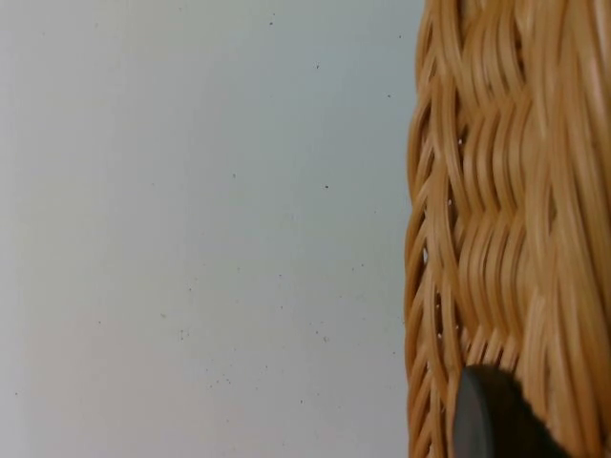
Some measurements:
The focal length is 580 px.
Input: How far into the scene is point <187, 141>, counting from the camera? No need to be exact. Reply in plain English.
Output: Around 11 inches.
Input: depth of point <333, 86>
No need to be exact. Reply in plain English.
Output: Roughly 13 inches.
Input: what is distance of point <306, 144> to the camera
No need to be exact. Reply in plain English.
Output: Point <306, 144> sits about 12 inches away.
Input: Estimate the camera's range to point <37, 239>. No need to be exact. Reply in plain English.
Output: I'd estimate 10 inches.
Input: How far away does point <201, 303> sit from the point where this was shot? No need to be exact. Reply in plain English.
Output: Looks like 11 inches.
Input: If I'm looking through this camera, how far away is point <25, 408>? No need to be exact. Reply in plain English.
Output: Roughly 10 inches.
Input: What's the 3D distance point <37, 239> to point <25, 408>? No need to be exact. Reply in plain English.
Output: roughly 3 inches
